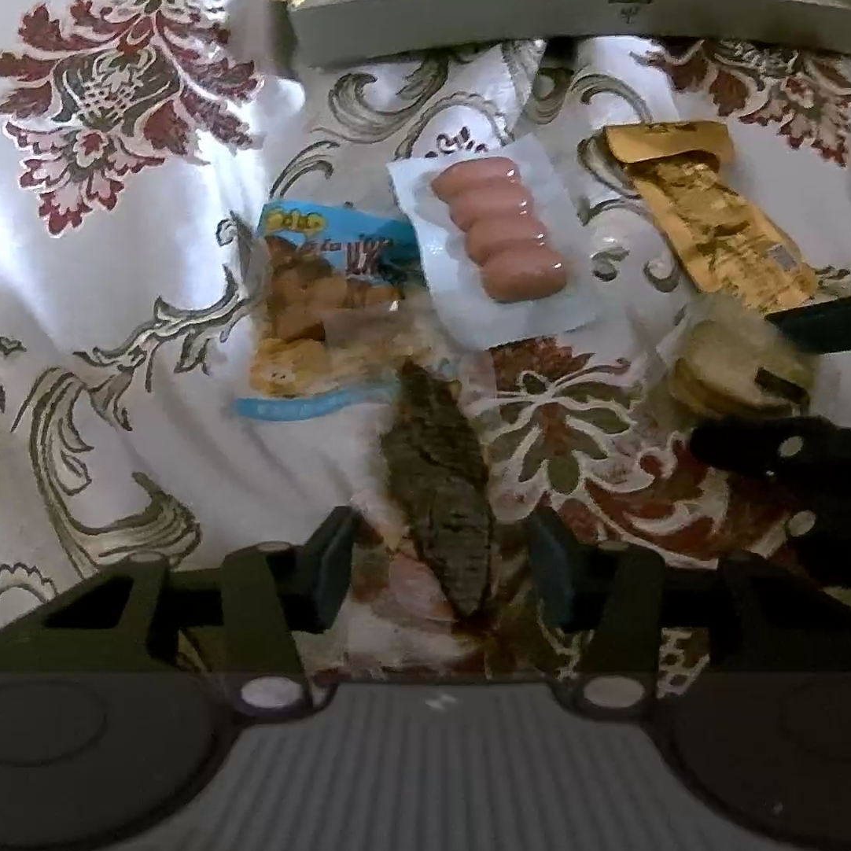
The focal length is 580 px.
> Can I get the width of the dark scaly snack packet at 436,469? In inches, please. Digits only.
1.1
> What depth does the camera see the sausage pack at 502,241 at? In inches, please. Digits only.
8.3
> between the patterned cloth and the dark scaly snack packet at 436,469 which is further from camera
patterned cloth
